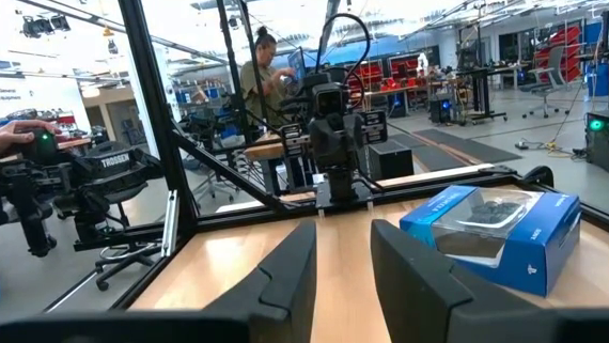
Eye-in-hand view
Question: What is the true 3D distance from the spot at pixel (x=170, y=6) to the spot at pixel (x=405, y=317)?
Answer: 5572 mm

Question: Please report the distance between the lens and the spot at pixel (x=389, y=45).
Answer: 5440 mm

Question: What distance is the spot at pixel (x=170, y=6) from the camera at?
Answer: 4787 mm

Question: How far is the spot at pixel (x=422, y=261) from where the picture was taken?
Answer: 72 mm

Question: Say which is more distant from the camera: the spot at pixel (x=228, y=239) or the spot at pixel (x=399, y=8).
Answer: The spot at pixel (x=399, y=8)

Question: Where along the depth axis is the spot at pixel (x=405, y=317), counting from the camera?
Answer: 76 mm

